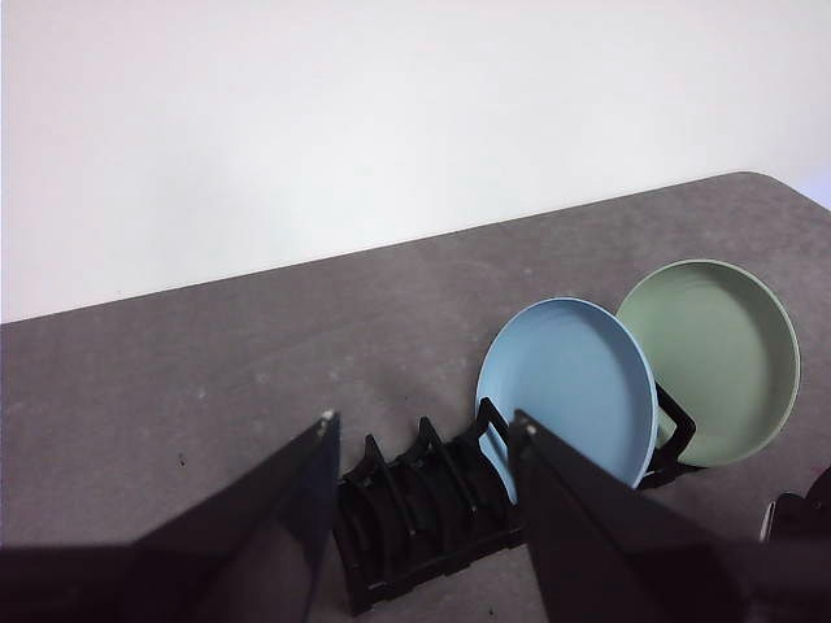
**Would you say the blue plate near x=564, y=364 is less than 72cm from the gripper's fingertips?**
yes

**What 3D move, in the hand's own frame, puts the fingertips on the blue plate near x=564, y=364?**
right: 12.9cm, down: 16.7cm and forward: 38.5cm

